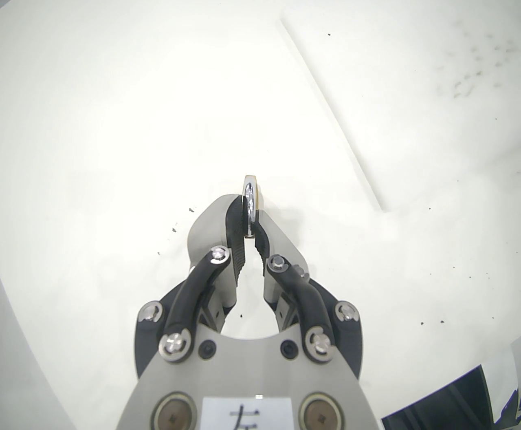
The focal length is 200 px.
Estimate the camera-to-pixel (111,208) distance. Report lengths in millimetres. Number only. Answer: 171
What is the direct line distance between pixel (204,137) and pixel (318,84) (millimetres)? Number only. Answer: 110
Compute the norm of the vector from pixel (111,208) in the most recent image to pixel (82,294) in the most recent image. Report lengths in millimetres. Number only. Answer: 92
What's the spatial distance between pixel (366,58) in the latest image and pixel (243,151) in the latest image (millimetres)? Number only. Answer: 136
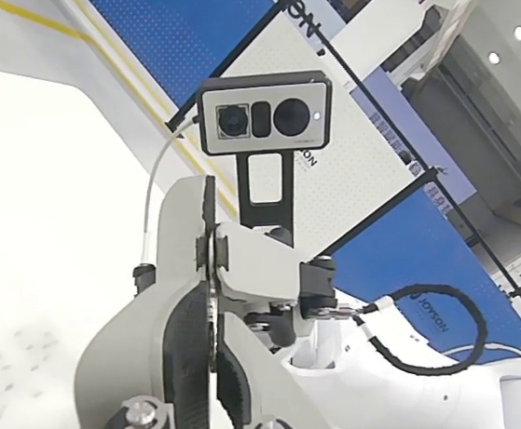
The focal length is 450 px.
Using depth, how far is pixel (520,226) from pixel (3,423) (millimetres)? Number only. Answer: 6892
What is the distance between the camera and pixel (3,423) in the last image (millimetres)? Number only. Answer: 259
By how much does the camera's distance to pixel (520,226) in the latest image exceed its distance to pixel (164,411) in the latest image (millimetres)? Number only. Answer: 6097
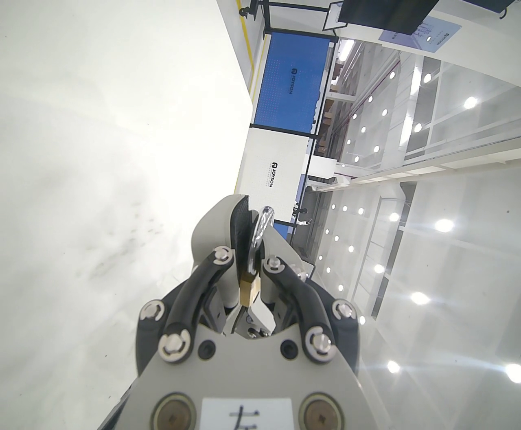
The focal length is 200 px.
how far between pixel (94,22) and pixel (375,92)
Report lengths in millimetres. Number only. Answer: 7216
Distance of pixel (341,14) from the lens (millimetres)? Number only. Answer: 1810
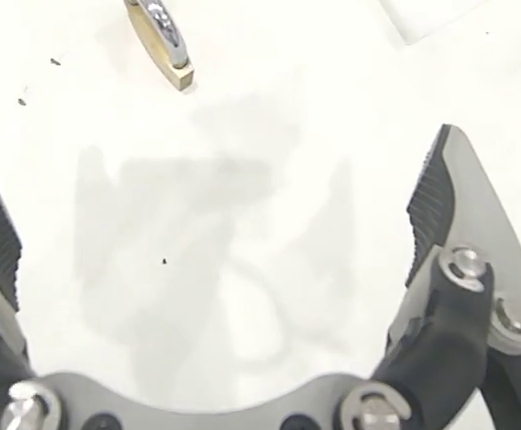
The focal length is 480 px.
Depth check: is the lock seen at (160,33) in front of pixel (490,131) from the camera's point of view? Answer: yes
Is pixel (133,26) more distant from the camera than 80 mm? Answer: yes
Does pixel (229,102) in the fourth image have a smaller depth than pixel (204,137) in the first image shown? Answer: no
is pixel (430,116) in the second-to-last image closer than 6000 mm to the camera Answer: yes
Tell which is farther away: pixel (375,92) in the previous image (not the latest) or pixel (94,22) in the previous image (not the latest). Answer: pixel (375,92) in the previous image (not the latest)
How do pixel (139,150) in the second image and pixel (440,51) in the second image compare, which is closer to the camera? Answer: pixel (139,150) in the second image
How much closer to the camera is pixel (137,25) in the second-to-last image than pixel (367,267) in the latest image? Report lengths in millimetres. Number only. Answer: 96
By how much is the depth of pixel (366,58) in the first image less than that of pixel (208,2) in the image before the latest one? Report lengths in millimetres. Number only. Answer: 60
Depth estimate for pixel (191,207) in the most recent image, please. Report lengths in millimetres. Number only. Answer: 222
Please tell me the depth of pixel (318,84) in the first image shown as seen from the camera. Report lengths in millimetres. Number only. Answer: 167
